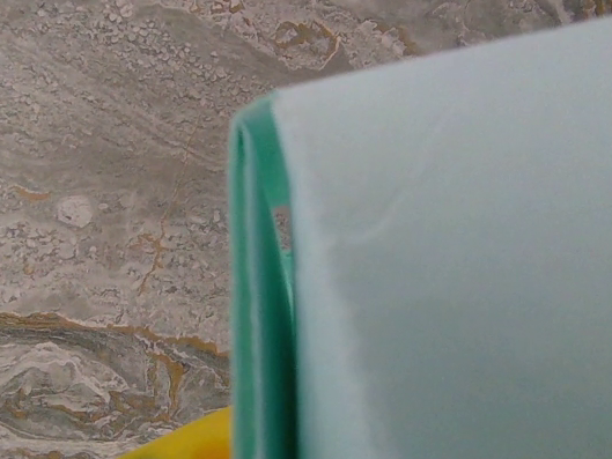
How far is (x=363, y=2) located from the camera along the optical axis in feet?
0.52

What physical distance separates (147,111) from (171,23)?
1.15 inches

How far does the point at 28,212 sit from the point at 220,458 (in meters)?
0.11

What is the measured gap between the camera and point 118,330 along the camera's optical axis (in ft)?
0.49

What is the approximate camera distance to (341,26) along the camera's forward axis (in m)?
0.16

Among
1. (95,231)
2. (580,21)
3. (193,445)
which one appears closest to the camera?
(193,445)

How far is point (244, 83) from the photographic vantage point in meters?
0.15

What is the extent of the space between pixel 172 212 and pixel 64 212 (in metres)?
0.03

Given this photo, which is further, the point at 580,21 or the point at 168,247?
the point at 580,21

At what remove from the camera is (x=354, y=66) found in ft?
0.53

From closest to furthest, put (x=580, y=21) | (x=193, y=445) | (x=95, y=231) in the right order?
1. (x=193, y=445)
2. (x=95, y=231)
3. (x=580, y=21)

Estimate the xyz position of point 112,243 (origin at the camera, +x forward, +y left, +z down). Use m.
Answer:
(0.147, 0.063, 0.005)

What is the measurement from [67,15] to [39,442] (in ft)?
0.45

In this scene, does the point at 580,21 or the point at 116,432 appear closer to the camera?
the point at 116,432

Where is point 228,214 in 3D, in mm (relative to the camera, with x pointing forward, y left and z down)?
(154, 26, -5)

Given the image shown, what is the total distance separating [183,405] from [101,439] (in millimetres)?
30

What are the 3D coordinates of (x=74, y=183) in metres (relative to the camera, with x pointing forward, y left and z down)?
(0.144, 0.074, -0.015)

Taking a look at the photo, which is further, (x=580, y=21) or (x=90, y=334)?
(x=580, y=21)

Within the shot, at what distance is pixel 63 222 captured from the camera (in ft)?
0.47

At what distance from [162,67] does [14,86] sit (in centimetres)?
4.5

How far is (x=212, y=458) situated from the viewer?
0.222 ft

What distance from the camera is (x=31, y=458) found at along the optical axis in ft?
0.48

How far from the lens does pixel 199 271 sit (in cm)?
15.4
